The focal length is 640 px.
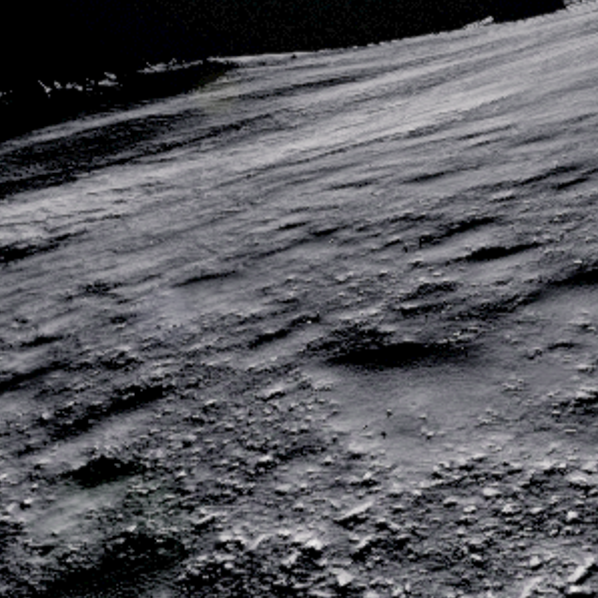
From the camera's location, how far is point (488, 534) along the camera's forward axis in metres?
3.44

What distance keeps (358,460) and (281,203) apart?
332 inches

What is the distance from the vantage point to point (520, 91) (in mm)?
17239

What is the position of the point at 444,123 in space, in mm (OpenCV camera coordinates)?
(3447, -4326, 15826)

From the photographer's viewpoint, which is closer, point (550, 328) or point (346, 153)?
point (550, 328)

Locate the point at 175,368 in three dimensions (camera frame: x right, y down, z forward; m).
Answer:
(-1.23, 0.64, 6.33)

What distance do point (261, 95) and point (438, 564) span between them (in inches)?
1953

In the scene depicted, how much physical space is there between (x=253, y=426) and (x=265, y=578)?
4.72ft

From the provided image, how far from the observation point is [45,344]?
8394 millimetres

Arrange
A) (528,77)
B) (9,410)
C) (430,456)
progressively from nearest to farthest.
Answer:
(430,456), (9,410), (528,77)

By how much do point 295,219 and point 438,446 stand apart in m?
6.70

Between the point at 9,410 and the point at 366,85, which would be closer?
the point at 9,410

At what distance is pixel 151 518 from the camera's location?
4.31 meters

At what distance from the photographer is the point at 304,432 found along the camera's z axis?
184 inches

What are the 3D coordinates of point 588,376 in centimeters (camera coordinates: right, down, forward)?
(170, 41, 436)

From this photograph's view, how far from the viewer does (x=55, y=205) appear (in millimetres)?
24567

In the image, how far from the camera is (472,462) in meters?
3.93

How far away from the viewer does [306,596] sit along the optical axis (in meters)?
3.42

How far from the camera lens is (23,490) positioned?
513 cm

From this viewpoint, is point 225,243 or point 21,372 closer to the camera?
point 21,372

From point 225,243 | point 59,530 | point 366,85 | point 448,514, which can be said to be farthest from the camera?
point 366,85

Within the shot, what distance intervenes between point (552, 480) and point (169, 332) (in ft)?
15.0

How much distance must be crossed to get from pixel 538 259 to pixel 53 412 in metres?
4.76
